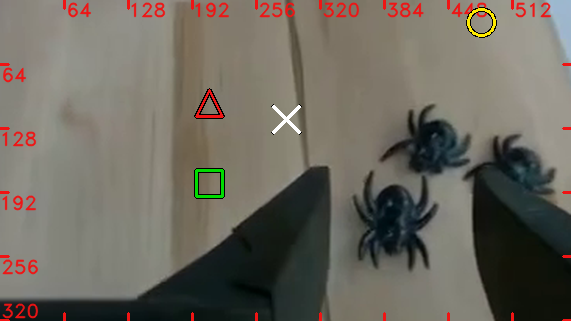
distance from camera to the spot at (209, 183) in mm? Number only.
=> 173
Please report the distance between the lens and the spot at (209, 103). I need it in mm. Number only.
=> 185
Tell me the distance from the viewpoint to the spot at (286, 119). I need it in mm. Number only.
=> 182
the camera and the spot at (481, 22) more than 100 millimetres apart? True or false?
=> true
